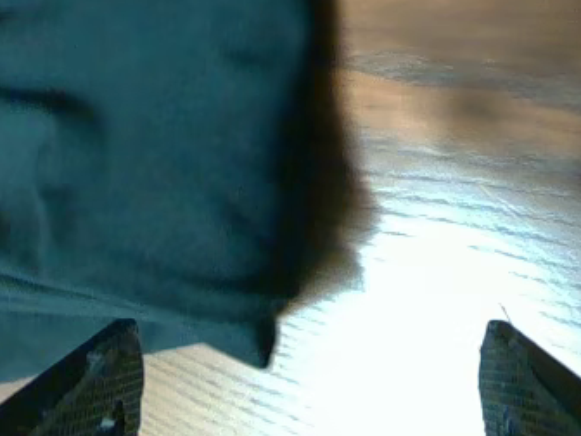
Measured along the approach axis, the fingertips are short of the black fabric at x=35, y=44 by 12.0 centimeters.
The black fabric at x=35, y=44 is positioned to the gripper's left.
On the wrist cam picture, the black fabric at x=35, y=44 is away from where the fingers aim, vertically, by 2.7 centimeters up.
